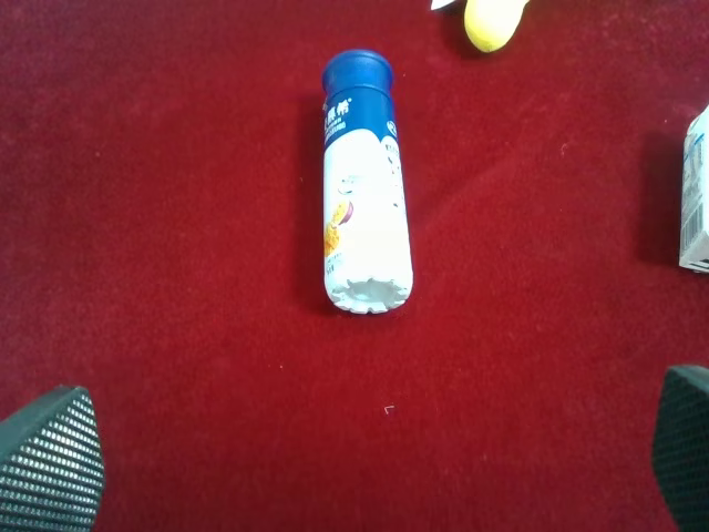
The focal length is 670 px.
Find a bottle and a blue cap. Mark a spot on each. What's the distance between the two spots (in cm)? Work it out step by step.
Bottle: at (368, 249), depth ≈ 36.4 cm
Blue cap: at (350, 69), depth ≈ 44.3 cm
Offset in the image plane ≈ 12.0 cm
Depth offset = 44.3 − 36.4 = 7.9 cm
Straight-line distance = √(offset in the image plane² + depth offset²) = √(12.0² + 7.9²) = 14.4 cm
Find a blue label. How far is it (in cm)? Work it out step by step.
Pixel: (358, 108)
Opposite edges: (325, 119), (393, 111)
Span in pixels = √((393 − 325)² + (119 − 111)²) = 68 px
Real span ≈ 4.4 cm
Distance from the camera = focal length × real span / span in pixels = 670 × 4.4 / 68 = 43.4 cm
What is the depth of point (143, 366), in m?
0.38
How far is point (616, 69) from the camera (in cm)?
49.4
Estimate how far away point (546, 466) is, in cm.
34.9
